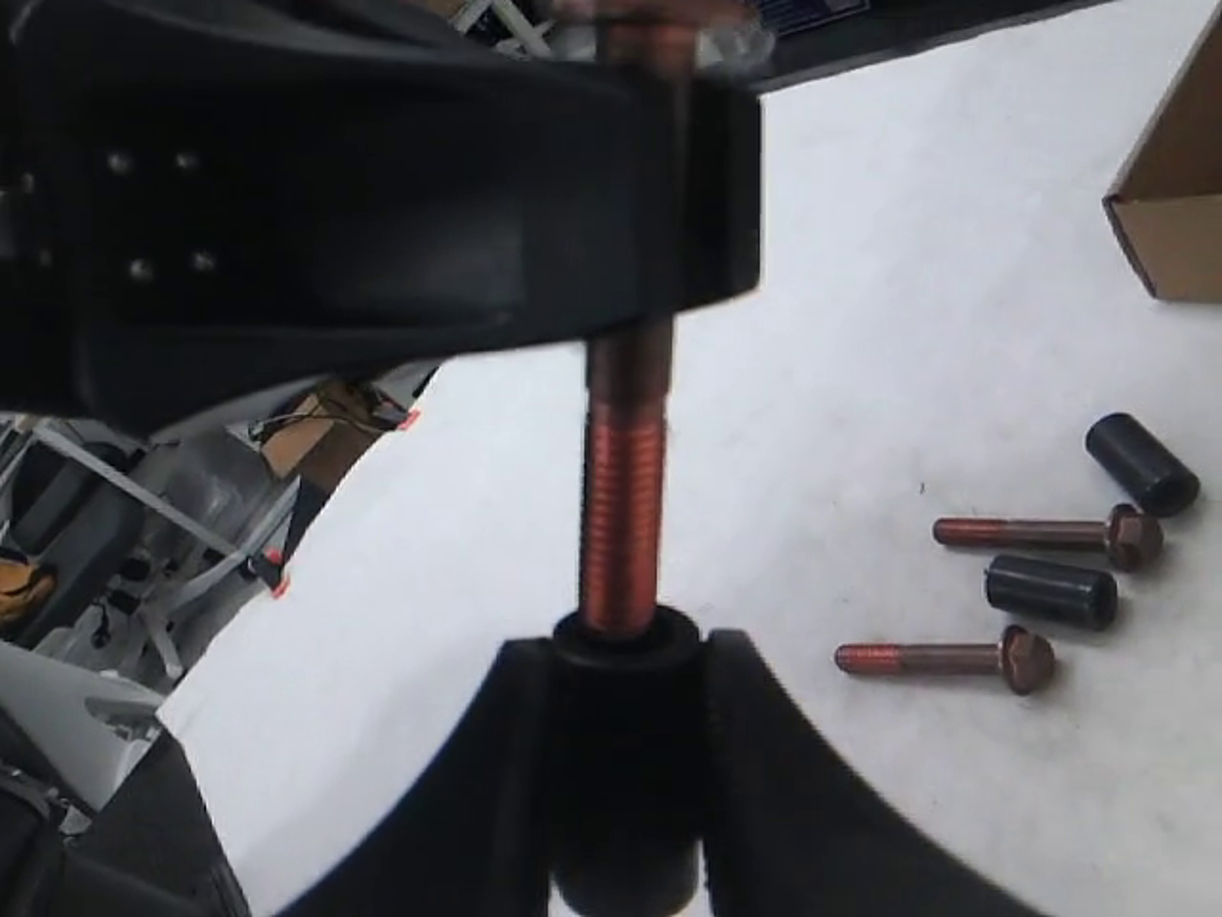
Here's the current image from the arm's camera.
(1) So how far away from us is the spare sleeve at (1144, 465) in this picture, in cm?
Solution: That's 30 centimeters.
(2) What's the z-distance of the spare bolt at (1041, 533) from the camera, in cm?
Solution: I'd estimate 32 centimeters.
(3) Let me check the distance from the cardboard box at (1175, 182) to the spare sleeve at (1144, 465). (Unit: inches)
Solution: ~4 inches
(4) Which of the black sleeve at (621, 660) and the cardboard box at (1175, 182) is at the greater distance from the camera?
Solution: The cardboard box, by depth.
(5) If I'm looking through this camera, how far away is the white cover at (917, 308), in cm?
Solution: About 44 centimeters.
